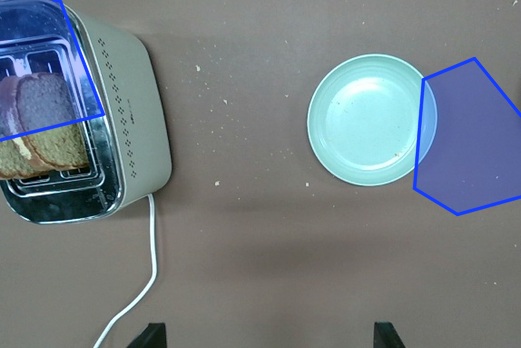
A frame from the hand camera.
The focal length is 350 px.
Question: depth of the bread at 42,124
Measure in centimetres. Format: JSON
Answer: {"answer_cm": 37.3}

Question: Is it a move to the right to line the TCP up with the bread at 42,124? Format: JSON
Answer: {"answer": false}

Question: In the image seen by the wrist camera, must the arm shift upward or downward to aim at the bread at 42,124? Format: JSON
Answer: {"answer": "up"}

